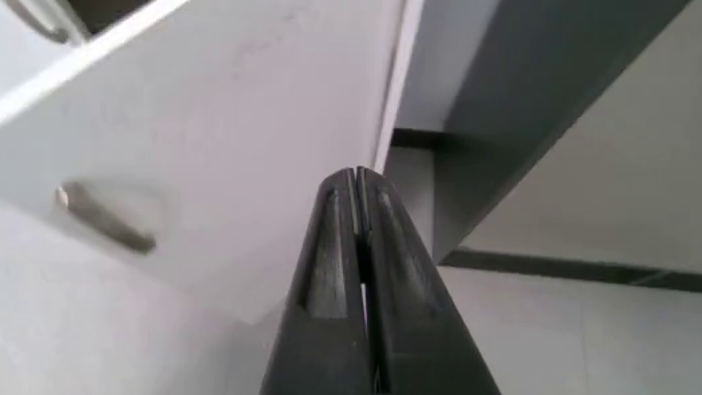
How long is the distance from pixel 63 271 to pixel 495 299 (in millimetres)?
1022

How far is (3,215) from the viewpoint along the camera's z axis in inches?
40.75

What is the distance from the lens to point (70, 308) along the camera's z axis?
989mm

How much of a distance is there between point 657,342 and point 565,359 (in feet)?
0.676

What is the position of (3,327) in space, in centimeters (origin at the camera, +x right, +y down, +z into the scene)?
(-82.7, 31.0, 97.6)

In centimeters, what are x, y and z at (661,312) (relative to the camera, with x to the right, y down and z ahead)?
(68.2, 25.6, 99.6)

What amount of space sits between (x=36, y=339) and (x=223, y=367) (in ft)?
1.480

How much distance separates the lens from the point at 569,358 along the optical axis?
96.0 centimetres

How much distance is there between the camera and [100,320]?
0.984 meters

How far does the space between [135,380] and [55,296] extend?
28.5 cm

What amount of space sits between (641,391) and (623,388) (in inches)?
1.39

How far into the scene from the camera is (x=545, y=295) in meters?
1.004

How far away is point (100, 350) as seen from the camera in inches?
38.10

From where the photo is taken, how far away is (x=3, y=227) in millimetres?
1036

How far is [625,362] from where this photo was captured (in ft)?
3.152

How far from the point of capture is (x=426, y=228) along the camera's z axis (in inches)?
43.34

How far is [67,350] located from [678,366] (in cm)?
135.8

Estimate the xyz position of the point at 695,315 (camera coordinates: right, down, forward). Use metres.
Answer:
(0.753, 0.260, 0.992)
